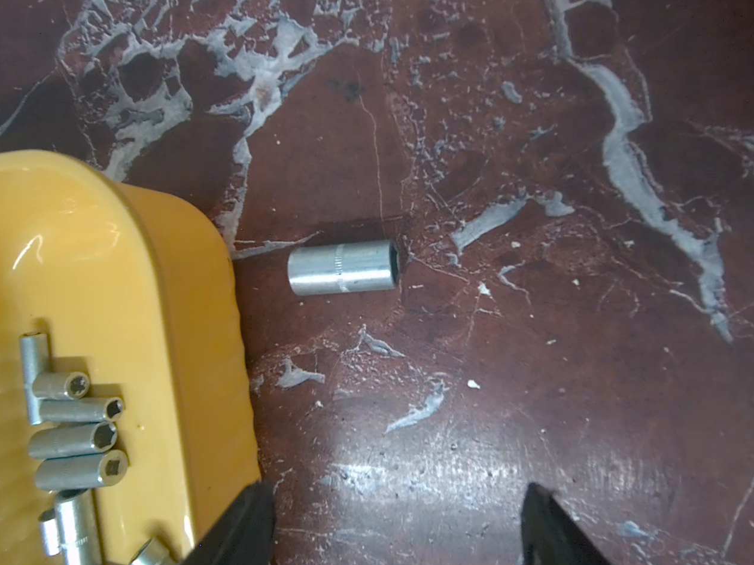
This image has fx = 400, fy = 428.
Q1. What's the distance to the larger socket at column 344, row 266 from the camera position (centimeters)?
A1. 16.9 cm.

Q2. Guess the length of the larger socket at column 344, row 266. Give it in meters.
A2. 0.048 m.

